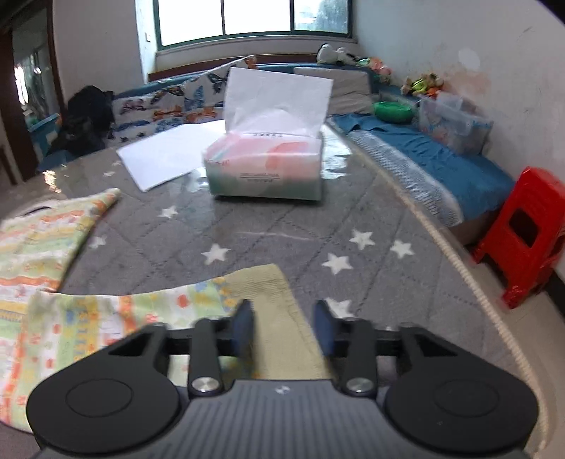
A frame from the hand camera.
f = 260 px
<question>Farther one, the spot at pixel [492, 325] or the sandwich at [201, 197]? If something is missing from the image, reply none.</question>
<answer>none</answer>
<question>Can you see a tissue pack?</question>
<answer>yes</answer>
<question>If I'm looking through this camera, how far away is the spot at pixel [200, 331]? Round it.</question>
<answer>about 8 centimetres</answer>
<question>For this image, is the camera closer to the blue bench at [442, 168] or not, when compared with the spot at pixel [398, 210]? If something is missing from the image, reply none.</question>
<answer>no</answer>
